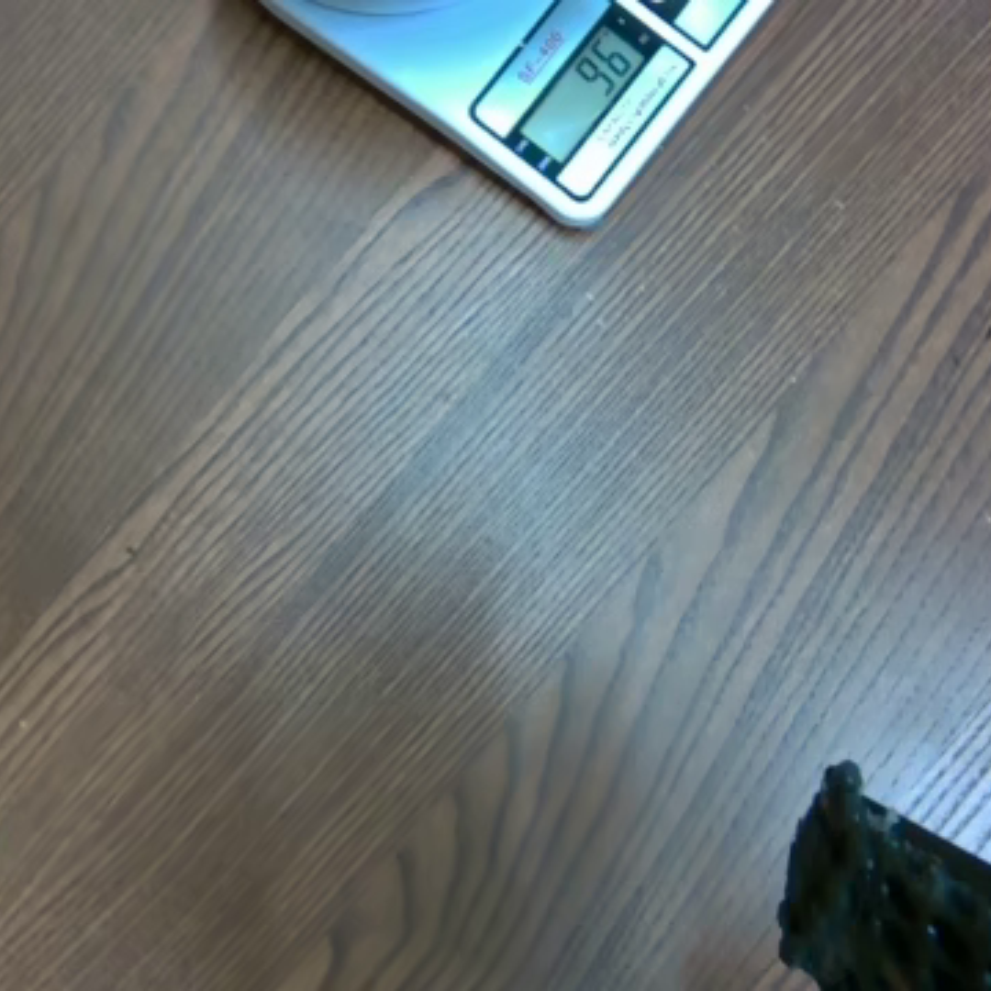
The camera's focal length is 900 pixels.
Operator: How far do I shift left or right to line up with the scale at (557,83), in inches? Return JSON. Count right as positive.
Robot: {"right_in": 2.6}
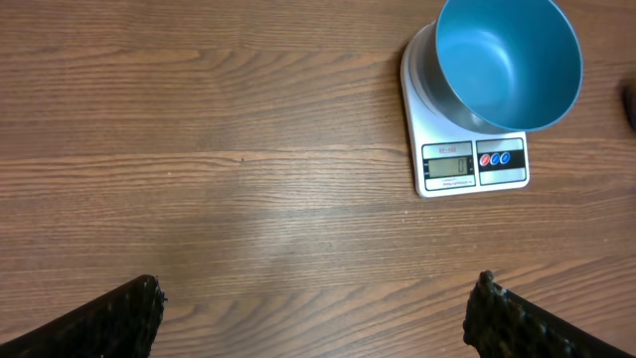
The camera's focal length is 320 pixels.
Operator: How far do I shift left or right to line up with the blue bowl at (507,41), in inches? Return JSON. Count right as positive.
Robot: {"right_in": 9.0}
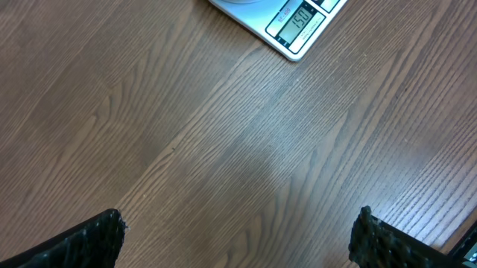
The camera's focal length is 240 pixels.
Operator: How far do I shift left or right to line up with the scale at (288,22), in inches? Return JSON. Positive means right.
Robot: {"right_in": 2.7}
